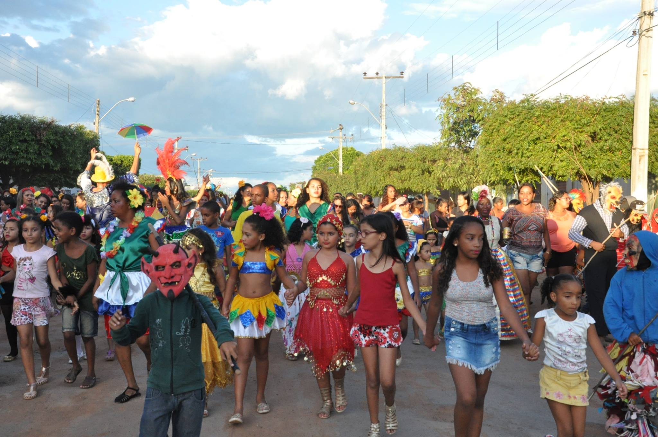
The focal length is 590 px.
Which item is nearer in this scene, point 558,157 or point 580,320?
point 580,320

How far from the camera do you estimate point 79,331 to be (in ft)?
20.2

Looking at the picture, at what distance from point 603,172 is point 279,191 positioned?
11.1 meters

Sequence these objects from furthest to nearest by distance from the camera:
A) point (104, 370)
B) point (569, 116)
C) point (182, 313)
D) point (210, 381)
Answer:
point (569, 116)
point (104, 370)
point (210, 381)
point (182, 313)

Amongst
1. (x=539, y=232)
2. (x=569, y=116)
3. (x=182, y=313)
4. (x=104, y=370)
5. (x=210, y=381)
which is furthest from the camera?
(x=569, y=116)

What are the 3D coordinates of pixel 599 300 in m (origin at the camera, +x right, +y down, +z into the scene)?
(3.72, 1.13, 8.09)

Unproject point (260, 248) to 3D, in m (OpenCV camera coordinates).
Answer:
(-0.64, 0.28, 5.48)

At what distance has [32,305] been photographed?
602cm

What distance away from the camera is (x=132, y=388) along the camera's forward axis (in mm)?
5691

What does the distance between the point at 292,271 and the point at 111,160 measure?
129 feet

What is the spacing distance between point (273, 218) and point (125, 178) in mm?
3074

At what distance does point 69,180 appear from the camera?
108 feet

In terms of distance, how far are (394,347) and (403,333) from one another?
6.89ft

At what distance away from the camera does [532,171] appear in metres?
19.7

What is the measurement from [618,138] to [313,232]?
1376cm

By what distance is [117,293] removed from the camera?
550 centimetres

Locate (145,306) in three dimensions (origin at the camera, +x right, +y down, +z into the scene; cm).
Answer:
(-114, 55, 366)

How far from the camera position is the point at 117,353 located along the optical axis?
5.58 meters

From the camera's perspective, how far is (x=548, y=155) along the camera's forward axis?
18438mm

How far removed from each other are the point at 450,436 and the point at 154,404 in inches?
98.5

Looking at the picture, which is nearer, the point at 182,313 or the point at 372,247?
the point at 182,313

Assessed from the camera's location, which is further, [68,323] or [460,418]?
[68,323]

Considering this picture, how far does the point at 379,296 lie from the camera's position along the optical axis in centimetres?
486
